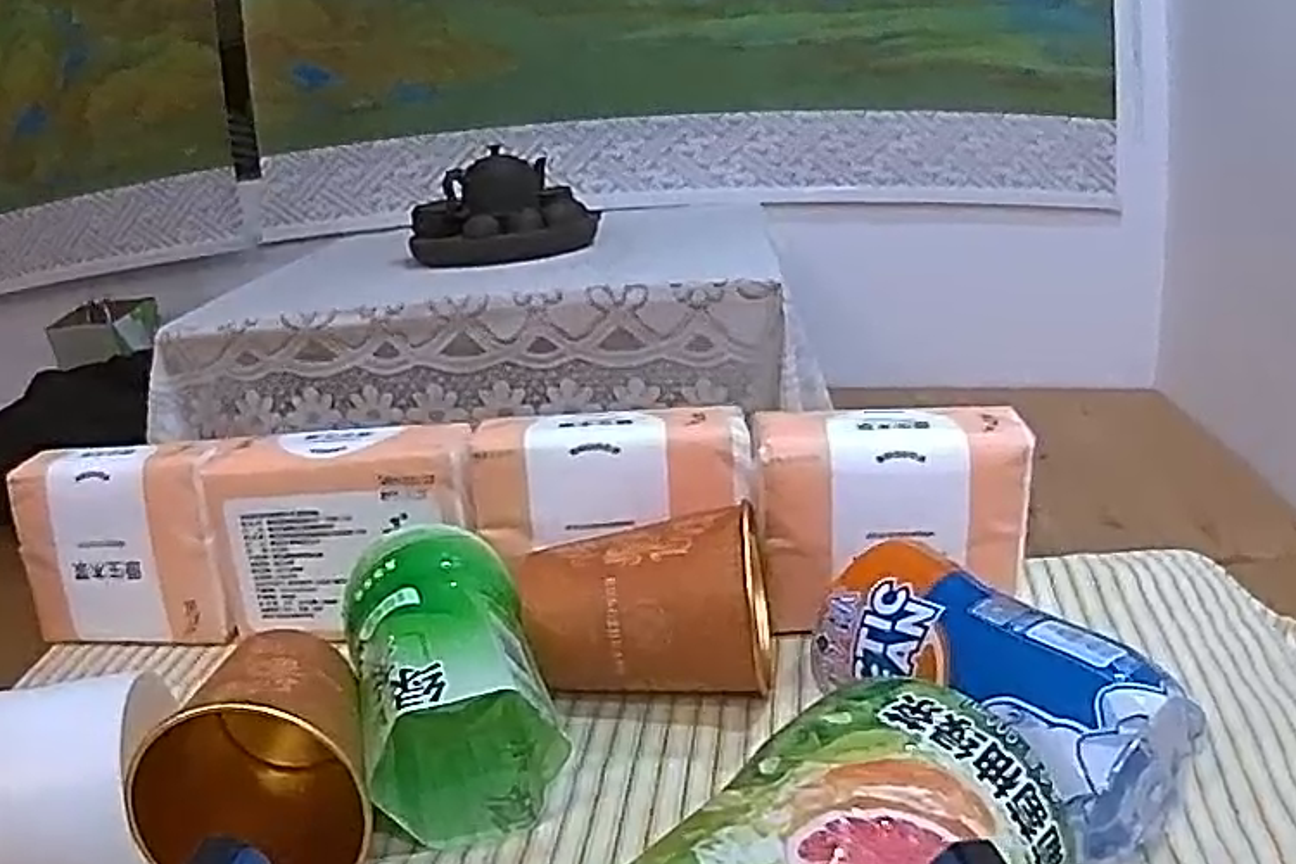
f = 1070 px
Q1. Would the robot find the green bottle narrow enough for its fingers, which open to 2.3 cm?
A1. Nope.

Q2. In this photo, which way must the brown cup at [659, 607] travel vertically to reach the green bottle: up or down?
A2. down

